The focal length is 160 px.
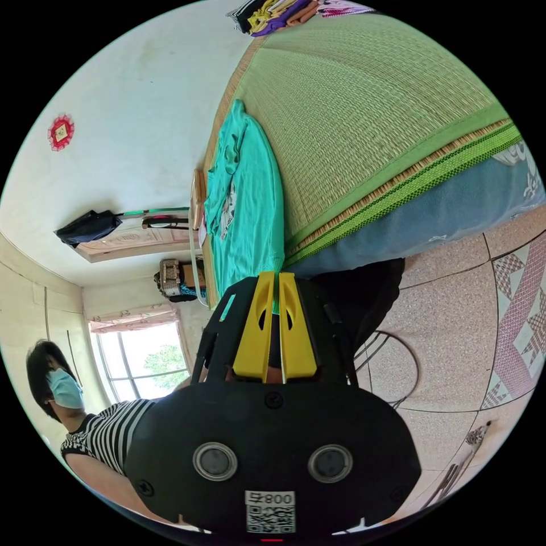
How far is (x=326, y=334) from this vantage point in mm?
72

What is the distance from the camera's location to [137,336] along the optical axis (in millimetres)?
2410

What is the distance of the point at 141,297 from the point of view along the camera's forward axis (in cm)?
252.3

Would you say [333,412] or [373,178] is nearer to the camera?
[333,412]

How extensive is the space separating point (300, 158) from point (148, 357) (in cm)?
398.2

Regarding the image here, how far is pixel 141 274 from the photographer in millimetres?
2495

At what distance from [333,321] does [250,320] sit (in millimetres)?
43

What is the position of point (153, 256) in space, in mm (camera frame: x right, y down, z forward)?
(-1934, -311, 2072)

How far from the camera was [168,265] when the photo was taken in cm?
228.0

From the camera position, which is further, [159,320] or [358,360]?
[159,320]

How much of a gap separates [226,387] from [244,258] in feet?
1.187

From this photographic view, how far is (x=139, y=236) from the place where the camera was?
1.565m

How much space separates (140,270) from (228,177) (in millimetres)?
3031

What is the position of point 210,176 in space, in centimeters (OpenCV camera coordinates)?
(-35.0, -54.3, 72.2)

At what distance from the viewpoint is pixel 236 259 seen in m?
0.454

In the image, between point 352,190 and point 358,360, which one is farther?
point 358,360

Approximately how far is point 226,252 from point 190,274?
238.5cm

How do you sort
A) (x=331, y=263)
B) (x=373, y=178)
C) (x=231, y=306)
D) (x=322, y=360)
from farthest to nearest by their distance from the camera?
1. (x=331, y=263)
2. (x=373, y=178)
3. (x=231, y=306)
4. (x=322, y=360)

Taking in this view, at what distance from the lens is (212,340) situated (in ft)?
0.228

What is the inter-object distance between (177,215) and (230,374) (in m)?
1.833

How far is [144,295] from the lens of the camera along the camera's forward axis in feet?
8.364

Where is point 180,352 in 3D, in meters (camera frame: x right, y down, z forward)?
(-2.013, 1.620, 2.779)

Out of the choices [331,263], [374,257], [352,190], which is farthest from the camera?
[331,263]
